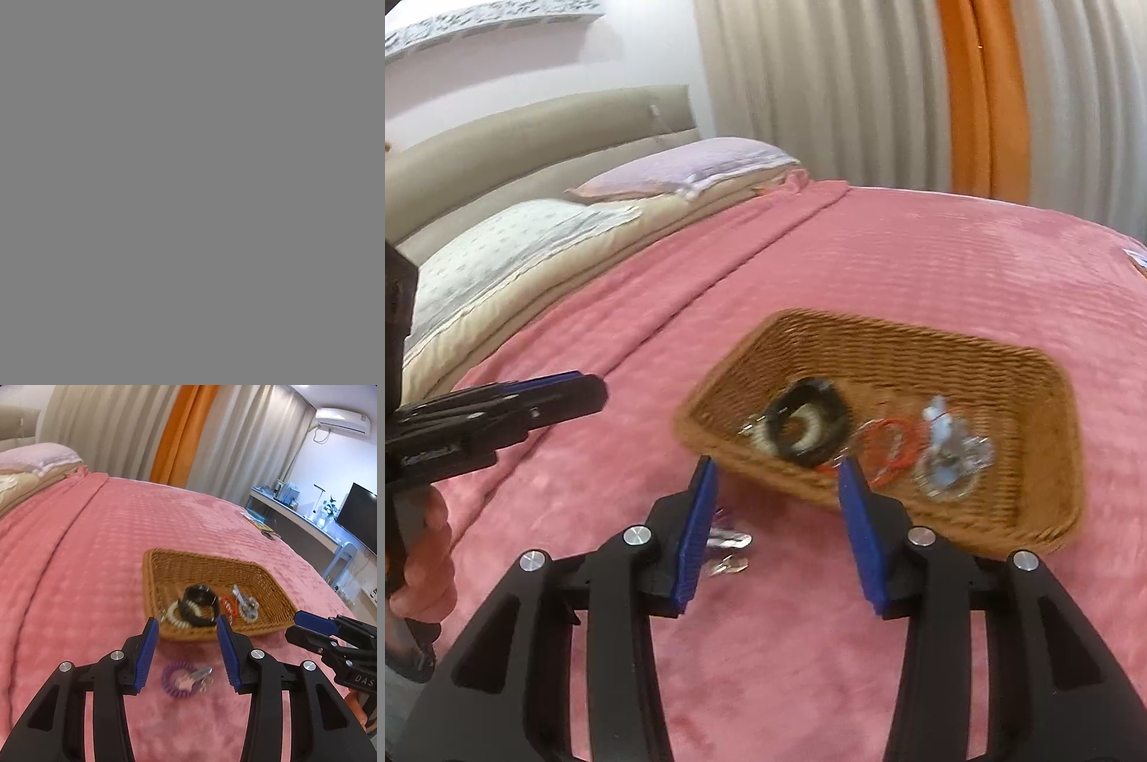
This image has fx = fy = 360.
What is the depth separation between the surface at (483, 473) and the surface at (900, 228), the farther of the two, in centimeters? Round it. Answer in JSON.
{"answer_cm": 43}

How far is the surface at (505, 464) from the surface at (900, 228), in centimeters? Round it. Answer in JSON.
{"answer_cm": 85}

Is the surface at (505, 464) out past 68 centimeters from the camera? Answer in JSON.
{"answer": false}

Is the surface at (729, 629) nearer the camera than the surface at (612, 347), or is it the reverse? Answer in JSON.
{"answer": "surface at (729, 629)"}

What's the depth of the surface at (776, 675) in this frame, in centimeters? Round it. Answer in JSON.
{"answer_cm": 16}

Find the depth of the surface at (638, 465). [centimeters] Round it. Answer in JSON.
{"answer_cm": 31}

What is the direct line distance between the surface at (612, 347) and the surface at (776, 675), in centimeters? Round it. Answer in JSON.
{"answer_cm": 43}

